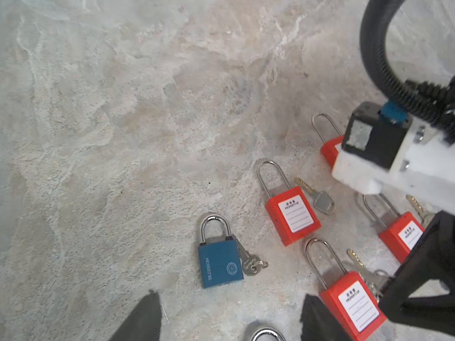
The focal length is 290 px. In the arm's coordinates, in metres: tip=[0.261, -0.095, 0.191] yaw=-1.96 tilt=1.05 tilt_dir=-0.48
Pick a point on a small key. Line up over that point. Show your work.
Small key: at (321, 200)
Going straight down, the gripper lands at: (189, 334)
Error right in the image ≈ 0.140 m
Error up in the image ≈ 0.120 m
Image right, in the arm's axes = (cos(yaw), sin(yaw)) = (cos(-1.96), sin(-1.96)) = (-0.379, -0.925)
Image up, in the arm's axes = (-sin(yaw), cos(yaw)) = (0.925, -0.379)
Move = error right × image right + error up × image up = 0.140 × (-0.379, -0.925) + 0.120 × (0.925, -0.379) = (0.058, -0.175) m
Goal = tip + move = (0.261, -0.095) + (0.058, -0.175) = (0.319, -0.270) m
Length of the move = √(0.058² + (-0.175)²) = 0.184 m
Lined up already (within 0.02 m)? 0.184 ≥ 0.02, so no
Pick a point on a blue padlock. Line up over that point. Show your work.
Blue padlock: at (219, 260)
Going straight down, the gripper lands at: (189, 334)
Error right in the image ≈ 0.023 m
Error up in the image ≈ 0.054 m
Image right, in the arm's axes = (cos(yaw), sin(yaw)) = (cos(-1.96), sin(-1.96)) = (-0.379, -0.925)
Image up, in the arm's axes = (-sin(yaw), cos(yaw)) = (0.925, -0.379)
Move = error right × image right + error up × image up = 0.023 × (-0.379, -0.925) + 0.054 × (0.925, -0.379) = (0.041, -0.042) m
Goal = tip + move = (0.261, -0.095) + (0.041, -0.042) = (0.302, -0.137) m
Length of the move = √(0.041² + (-0.042)²) = 0.059 m
Lined up already (within 0.02 m)? 0.059 ≥ 0.02, so no
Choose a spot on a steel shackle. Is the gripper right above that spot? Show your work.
Steel shackle: at (263, 329)
Going straight down, the gripper lands at: (189, 334)
Error right in the image ≈ 0.066 m
Error up in the image ≈ 0.003 m
Image right, in the arm's axes = (cos(yaw), sin(yaw)) = (cos(-1.96), sin(-1.96)) = (-0.379, -0.925)
Image up, in the arm's axes = (-sin(yaw), cos(yaw)) = (0.925, -0.379)
Move = error right × image right + error up × image up = 0.066 × (-0.379, -0.925) + 0.003 × (0.925, -0.379) = (-0.022, -0.062) m
Goal = tip + move = (0.261, -0.095) + (-0.022, -0.062) = (0.239, -0.157) m
Length of the move = √((-0.022)² + (-0.062)²) = 0.066 m
Lined up (within 0.02 m)? 0.066 ≥ 0.02, so no
